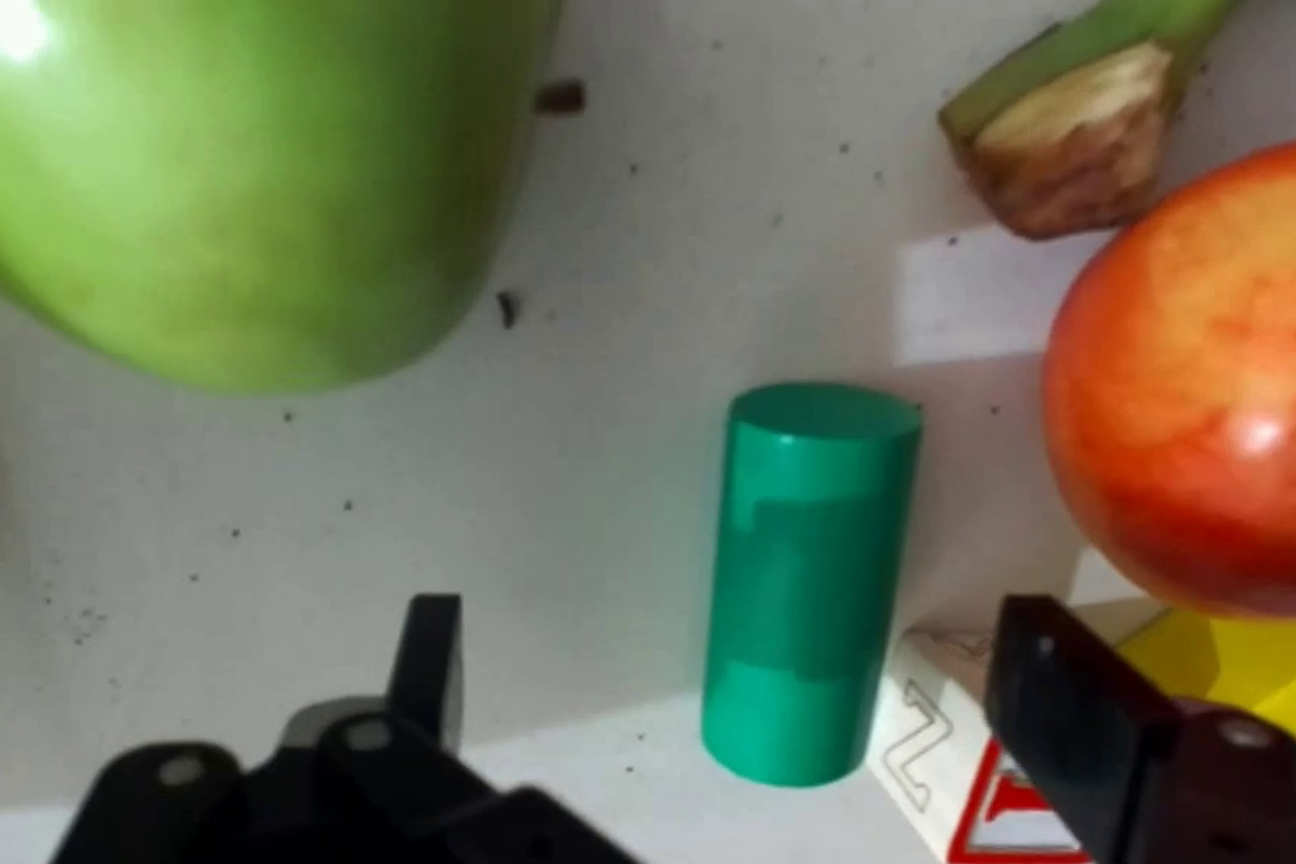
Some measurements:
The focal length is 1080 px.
[request] Numbering them 1 and 2 from the right in this photo, which gets number 1, the yellow block at column 1286, row 664 or the green cylinder at column 807, row 590?
A) the green cylinder B) the yellow block
[reply] B)
[request] Suppose the picture is spun 180°: on which side of the white letter block at column 922, row 745 does the green apple land, left or right?
A) left B) right
[reply] B)
[request] Leaving out the nearer of the yellow block at column 1286, row 664 and the green apple to the camera, is the yellow block at column 1286, row 664 the one left?
A) no B) yes
[reply] B)
[request] Which side of the frame, right or left, would you cut away to lose the green apple while keeping the white letter block at column 922, row 745?
A) right B) left
[reply] B)
[request] Would sliding the green cylinder at column 807, row 590 rightward in the image start closing the horizontal gap to the red-and-yellow fruit at column 1264, row 384?
A) yes B) no
[reply] A)
